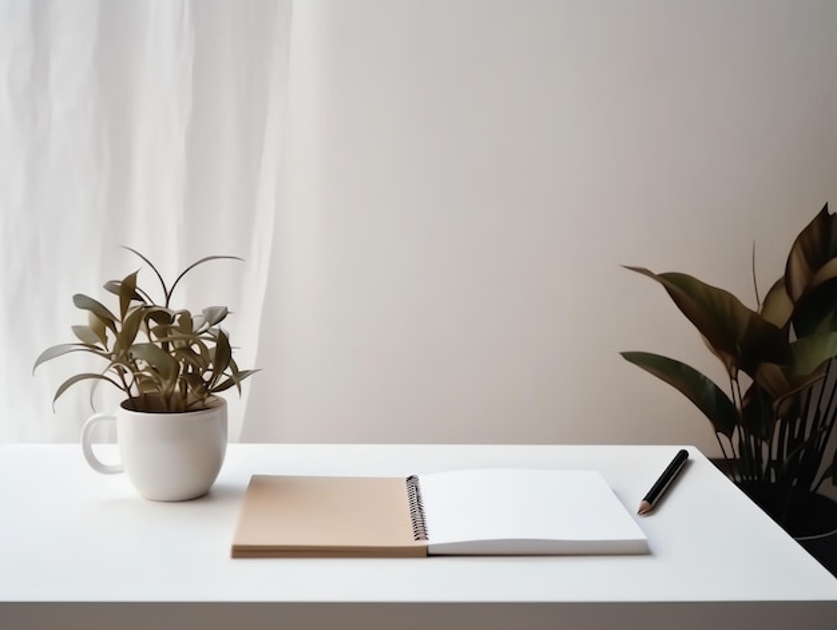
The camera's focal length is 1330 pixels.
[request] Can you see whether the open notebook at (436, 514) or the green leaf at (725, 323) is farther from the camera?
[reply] the green leaf
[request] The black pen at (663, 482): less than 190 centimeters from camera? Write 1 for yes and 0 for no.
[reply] 1
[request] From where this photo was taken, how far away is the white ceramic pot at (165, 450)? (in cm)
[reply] ~104.0 centimeters
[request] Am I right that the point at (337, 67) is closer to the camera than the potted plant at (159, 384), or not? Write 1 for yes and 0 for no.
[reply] 0
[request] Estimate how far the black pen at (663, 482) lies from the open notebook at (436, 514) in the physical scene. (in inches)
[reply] ~8.1 inches
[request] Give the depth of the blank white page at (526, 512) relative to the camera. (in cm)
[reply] ~102.6 centimeters
